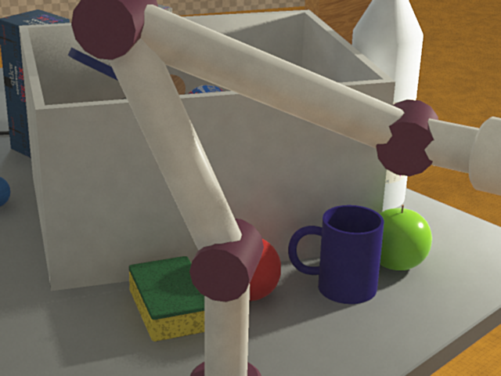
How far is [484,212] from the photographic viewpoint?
9.530ft

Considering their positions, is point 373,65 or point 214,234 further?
point 373,65

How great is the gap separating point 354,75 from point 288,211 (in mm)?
193

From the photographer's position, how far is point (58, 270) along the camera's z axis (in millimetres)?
1029

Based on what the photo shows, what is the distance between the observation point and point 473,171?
76.3 cm

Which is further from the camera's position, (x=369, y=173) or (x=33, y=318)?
(x=369, y=173)

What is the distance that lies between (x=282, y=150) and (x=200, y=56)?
12.81 inches

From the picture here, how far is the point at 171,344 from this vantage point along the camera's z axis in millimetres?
955

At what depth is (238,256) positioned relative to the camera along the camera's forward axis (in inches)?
29.99

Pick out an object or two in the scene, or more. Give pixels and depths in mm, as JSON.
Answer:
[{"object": "mug", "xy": [344, 253], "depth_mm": 1001}]

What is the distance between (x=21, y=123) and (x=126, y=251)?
1.277 ft

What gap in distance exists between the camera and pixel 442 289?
3.481 ft

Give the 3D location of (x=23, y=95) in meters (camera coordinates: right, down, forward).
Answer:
(-0.325, -0.131, 1.311)

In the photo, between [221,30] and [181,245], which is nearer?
[181,245]

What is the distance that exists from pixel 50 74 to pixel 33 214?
0.188 meters

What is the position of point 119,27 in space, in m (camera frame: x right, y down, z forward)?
(-0.099, -0.121, 0.695)

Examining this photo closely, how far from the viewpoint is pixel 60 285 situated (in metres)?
1.039

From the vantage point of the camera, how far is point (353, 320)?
3.282ft
